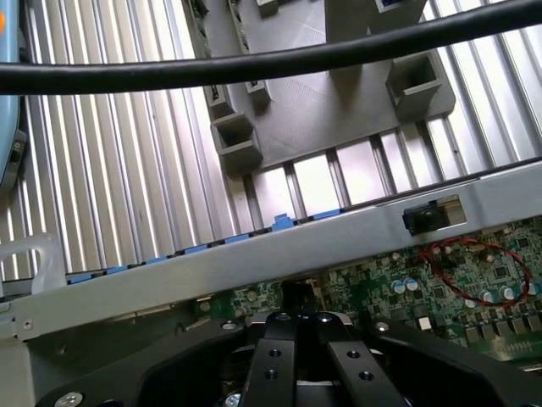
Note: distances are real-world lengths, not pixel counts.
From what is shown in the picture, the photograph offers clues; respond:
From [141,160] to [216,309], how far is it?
16.3 cm

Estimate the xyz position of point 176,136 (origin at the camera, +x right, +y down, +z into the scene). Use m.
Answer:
(-0.092, -0.069, 0.325)

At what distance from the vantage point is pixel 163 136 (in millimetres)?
327

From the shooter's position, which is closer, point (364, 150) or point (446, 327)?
point (446, 327)

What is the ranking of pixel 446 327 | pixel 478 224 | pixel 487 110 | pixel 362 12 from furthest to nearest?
pixel 487 110 → pixel 446 327 → pixel 362 12 → pixel 478 224

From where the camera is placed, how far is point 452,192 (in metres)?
0.11

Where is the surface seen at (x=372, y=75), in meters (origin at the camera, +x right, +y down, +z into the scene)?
(0.089, -0.114, 0.289)

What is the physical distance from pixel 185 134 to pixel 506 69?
0.29 m

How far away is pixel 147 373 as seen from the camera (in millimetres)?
82

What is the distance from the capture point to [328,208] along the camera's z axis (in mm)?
292

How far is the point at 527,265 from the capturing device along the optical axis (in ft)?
0.78

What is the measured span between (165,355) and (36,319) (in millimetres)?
85

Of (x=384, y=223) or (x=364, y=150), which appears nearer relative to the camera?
(x=384, y=223)

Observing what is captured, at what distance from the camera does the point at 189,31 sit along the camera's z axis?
13.04 inches

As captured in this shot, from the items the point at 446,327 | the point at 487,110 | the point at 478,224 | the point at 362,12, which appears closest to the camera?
the point at 478,224

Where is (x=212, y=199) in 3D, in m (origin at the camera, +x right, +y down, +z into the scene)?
(-0.054, -0.007, 0.312)

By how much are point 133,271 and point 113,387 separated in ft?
0.20

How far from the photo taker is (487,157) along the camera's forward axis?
272mm

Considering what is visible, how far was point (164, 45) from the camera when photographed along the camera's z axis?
33.7 cm

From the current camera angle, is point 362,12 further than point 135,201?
No

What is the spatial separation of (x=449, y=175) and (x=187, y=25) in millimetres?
286

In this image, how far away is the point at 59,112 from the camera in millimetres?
352

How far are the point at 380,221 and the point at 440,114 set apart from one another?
0.21 m
